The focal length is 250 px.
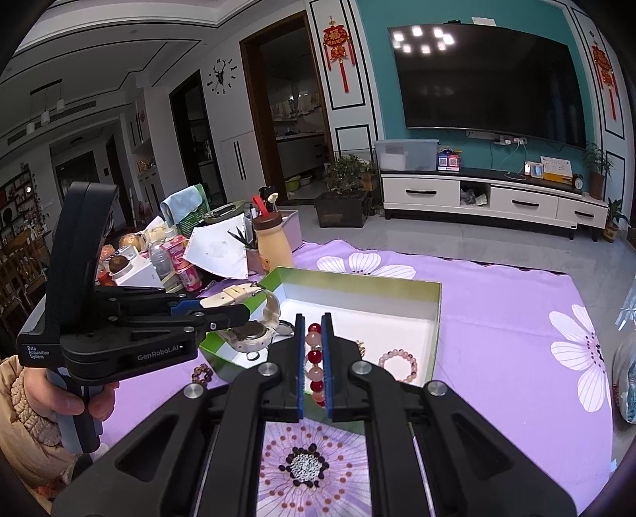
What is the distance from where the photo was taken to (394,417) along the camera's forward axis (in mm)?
56

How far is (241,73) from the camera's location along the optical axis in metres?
2.103

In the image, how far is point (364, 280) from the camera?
360mm

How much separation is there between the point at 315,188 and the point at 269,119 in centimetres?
116.5

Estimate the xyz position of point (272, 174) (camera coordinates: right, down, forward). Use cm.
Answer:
(-49.0, -99.4, 275.2)

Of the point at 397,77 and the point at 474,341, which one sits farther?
the point at 397,77

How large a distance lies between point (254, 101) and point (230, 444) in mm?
2931

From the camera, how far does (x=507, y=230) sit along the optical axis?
1402mm

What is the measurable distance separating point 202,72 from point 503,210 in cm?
369.5

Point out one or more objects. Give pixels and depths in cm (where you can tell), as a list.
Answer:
- brown bead bracelet (201, 374)
- watch (254, 330): 21.4 cm

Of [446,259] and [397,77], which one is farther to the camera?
[397,77]

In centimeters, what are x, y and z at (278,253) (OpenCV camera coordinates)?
(-7.3, -1.2, 49.8)

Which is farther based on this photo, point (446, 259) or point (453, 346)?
point (446, 259)

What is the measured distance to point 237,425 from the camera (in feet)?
0.176

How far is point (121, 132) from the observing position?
2.948 meters

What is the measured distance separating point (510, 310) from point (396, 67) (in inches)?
78.71

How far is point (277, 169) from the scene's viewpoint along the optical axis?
9.179ft

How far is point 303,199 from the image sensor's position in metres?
2.869
